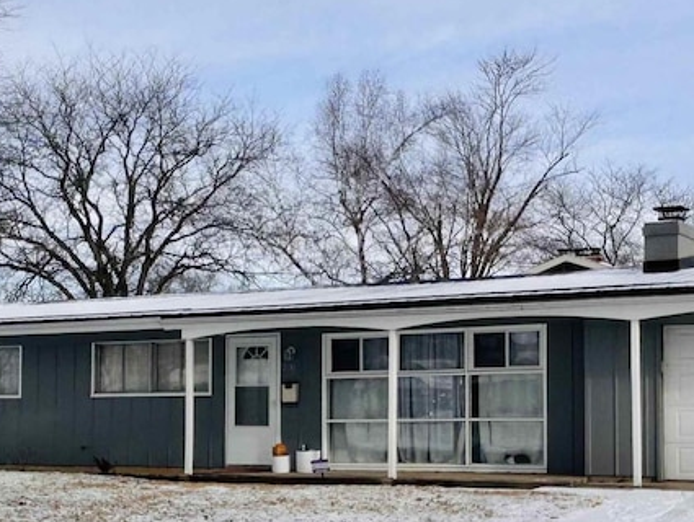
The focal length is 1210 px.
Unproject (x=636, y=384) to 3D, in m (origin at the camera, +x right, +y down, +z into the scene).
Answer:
(3.61, 1.55, 15.31)

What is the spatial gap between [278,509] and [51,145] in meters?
25.4

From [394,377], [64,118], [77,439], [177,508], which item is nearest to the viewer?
[177,508]

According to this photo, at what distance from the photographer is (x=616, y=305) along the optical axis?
15185 millimetres

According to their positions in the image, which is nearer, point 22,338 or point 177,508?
point 177,508

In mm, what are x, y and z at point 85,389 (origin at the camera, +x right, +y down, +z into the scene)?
(-4266, 2094, 19486)

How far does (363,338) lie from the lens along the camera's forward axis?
17789mm

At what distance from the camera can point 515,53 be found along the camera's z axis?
38.1 metres

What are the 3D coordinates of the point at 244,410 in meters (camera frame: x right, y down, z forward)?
(-1.59, 2.31, 18.51)

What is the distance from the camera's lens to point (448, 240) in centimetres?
3842

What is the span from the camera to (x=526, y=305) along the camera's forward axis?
15745 millimetres

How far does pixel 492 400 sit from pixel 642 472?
2357 mm

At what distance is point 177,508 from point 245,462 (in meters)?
5.60

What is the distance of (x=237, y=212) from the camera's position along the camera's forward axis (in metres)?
36.5

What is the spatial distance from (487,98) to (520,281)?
20959 millimetres

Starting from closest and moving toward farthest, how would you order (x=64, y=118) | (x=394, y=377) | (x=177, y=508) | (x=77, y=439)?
(x=177, y=508), (x=394, y=377), (x=77, y=439), (x=64, y=118)

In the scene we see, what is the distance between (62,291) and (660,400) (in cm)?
2362

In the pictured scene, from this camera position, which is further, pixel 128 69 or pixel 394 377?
pixel 128 69

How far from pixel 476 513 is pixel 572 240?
2823 centimetres

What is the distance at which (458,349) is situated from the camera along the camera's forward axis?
56.2 feet

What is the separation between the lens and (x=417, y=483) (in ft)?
51.9

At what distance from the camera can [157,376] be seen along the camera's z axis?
62.5 ft

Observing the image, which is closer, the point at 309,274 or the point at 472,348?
the point at 472,348
